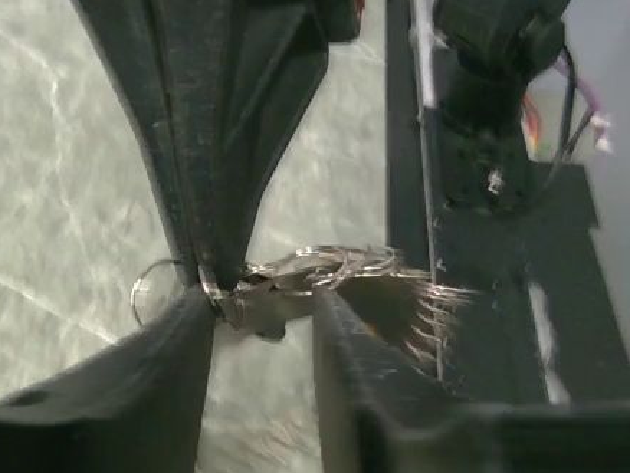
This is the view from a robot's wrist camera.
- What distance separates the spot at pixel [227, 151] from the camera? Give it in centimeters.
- ~13 centimeters
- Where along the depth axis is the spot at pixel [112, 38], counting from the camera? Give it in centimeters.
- ~12 centimeters
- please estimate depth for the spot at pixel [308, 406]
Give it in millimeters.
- ~349 millimeters
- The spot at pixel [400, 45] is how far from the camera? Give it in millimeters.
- ~576 millimeters
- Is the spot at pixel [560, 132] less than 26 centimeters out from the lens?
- nope
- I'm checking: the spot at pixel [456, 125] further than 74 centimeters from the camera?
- nope
